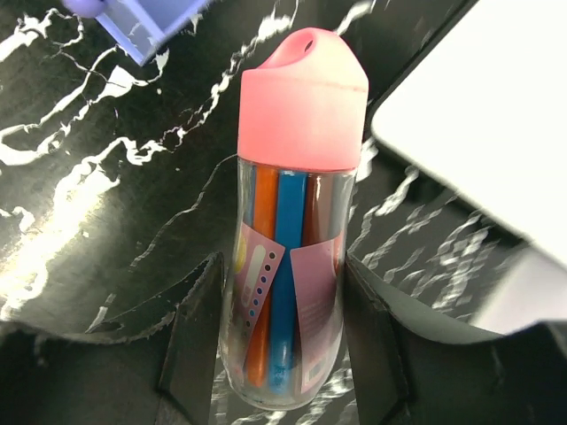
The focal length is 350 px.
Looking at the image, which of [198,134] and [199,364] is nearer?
[199,364]

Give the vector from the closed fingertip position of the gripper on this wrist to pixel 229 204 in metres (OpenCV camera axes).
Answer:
(-0.040, -0.028, 0.105)

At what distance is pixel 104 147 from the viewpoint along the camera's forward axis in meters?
0.212

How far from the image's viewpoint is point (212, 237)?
253mm

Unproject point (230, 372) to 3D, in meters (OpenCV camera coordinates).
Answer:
(-0.022, 0.060, 0.133)

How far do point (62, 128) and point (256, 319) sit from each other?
6.68 inches

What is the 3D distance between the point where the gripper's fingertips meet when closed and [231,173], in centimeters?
11.8

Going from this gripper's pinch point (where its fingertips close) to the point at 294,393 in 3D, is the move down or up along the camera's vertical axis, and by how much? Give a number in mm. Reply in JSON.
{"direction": "down", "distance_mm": 46}

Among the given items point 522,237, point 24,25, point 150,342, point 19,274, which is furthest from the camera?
point 522,237

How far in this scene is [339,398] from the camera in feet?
1.117

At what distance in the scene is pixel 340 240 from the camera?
122mm

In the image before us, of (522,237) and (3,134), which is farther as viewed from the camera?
(522,237)

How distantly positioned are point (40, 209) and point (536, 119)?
35.3cm

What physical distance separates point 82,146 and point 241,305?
15.5 cm

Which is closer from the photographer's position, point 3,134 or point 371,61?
point 3,134

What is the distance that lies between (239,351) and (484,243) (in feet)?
1.176

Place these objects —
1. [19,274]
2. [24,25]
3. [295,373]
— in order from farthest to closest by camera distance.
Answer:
[19,274], [24,25], [295,373]

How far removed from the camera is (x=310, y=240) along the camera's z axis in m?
0.112

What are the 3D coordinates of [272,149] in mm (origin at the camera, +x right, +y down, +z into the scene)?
(-4, -20, 104)

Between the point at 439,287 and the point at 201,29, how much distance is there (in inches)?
13.04

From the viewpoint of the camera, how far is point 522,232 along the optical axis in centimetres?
36.8

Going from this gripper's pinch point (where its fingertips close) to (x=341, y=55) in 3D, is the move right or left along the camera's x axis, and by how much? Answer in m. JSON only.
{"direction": "right", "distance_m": 0.018}

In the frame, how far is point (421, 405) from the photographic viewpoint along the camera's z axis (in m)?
0.060

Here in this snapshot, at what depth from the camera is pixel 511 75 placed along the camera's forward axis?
238 mm

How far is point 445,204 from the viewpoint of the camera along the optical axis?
0.351m

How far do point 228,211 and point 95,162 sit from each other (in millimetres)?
91

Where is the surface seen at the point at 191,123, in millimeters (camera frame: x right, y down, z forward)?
(-63, -62, 231)
